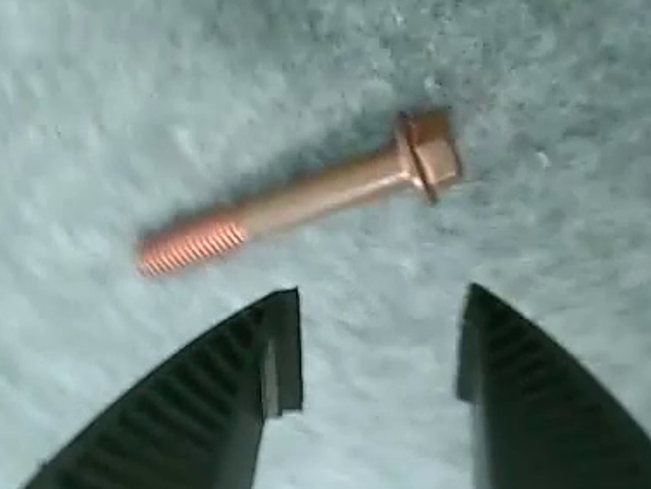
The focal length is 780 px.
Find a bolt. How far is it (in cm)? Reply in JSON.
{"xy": [302, 200], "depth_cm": 16.9}
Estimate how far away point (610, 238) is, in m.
0.18
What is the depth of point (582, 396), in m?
0.11
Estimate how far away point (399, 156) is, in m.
0.16
